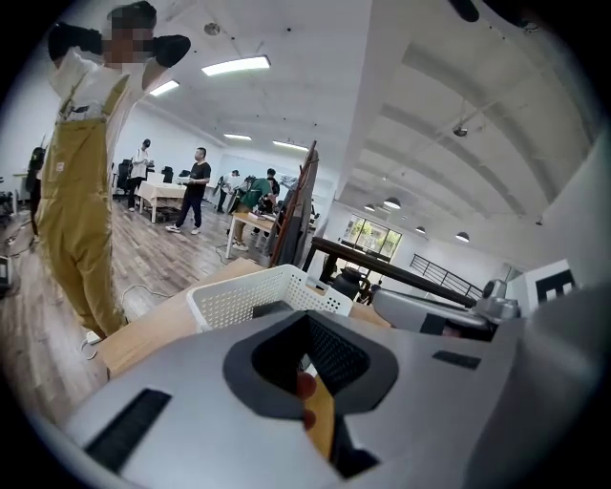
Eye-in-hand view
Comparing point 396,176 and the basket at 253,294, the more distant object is point 396,176.
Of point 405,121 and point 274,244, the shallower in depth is point 274,244.
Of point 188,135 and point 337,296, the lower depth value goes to point 337,296.
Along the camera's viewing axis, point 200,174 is 7 feet out.
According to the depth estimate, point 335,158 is 16 feet from the camera.
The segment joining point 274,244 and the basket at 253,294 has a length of 3 feet.
